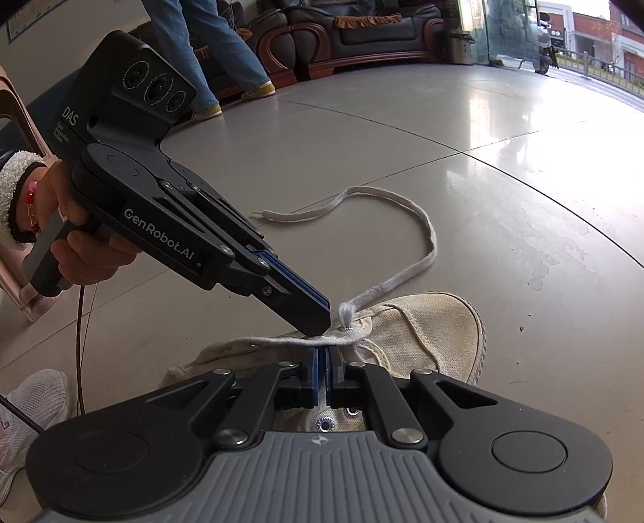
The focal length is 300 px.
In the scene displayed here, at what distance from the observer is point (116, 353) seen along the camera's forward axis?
0.254 metres

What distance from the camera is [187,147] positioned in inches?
32.27

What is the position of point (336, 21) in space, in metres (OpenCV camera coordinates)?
(0.097, -1.517, 1.317)

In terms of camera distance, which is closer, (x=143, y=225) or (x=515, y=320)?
(x=143, y=225)

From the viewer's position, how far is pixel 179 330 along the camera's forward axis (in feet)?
0.864

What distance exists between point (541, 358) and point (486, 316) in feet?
0.190

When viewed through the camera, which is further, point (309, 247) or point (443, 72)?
point (443, 72)

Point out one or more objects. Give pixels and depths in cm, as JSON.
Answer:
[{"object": "shoe", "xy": [426, 334], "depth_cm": 18.0}]

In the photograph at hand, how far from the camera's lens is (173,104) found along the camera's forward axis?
15.5 cm

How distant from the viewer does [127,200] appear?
0.108 meters

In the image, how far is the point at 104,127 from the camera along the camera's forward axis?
0.122m

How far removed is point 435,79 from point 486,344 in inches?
50.04

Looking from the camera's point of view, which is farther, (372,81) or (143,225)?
(372,81)

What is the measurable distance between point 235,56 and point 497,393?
159.8 centimetres

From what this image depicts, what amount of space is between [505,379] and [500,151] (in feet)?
1.381

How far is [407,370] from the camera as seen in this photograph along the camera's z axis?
16.8 cm

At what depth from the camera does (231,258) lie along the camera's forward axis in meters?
0.134

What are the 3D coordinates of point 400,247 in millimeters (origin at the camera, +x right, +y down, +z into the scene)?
(79, -29, 289)
